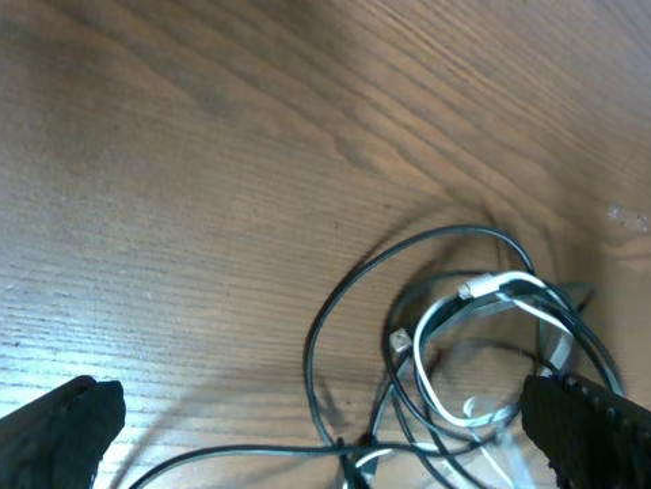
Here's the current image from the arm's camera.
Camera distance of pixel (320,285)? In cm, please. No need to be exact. 26cm
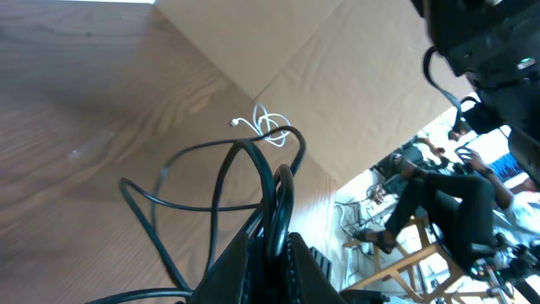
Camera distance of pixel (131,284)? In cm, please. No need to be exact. 34cm
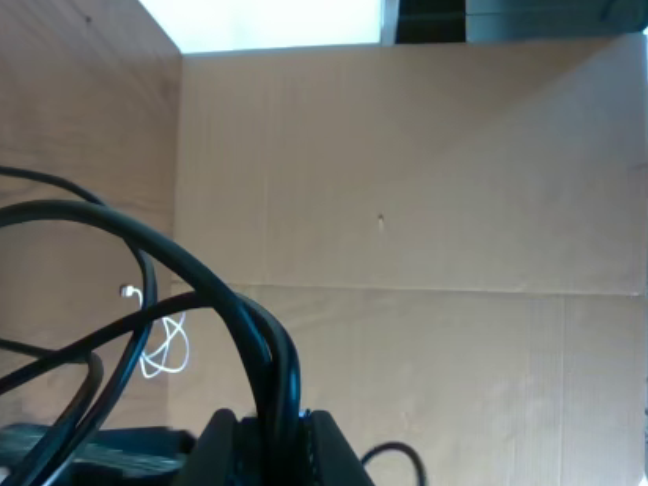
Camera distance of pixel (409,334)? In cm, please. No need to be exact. 85cm
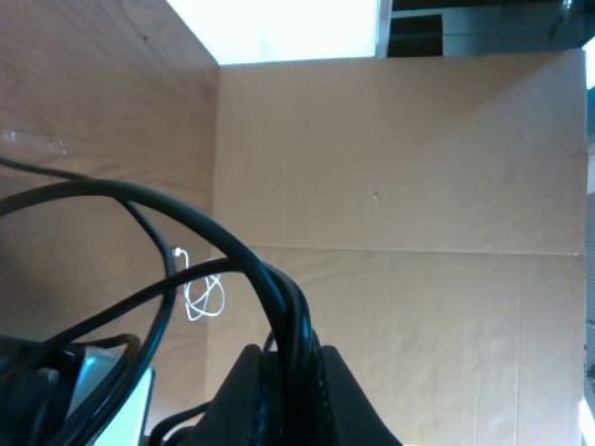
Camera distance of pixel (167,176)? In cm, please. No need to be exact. 71cm
